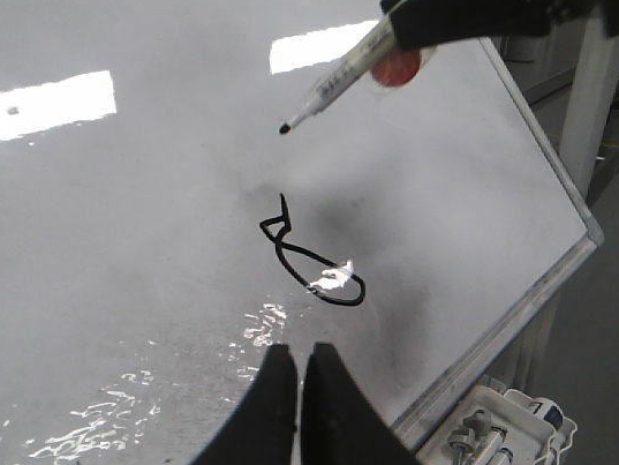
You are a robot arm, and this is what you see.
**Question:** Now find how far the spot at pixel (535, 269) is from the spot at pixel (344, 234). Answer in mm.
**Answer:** About 228 millimetres apart.

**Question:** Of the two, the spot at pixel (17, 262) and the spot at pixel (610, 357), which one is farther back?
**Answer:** It's the spot at pixel (610, 357).

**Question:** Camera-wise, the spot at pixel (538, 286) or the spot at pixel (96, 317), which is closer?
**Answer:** The spot at pixel (96, 317), by the look of it.

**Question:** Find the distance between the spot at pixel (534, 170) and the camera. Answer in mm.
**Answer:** Roughly 583 millimetres from the viewpoint.

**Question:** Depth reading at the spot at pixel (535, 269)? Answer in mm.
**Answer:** That's 520 millimetres.

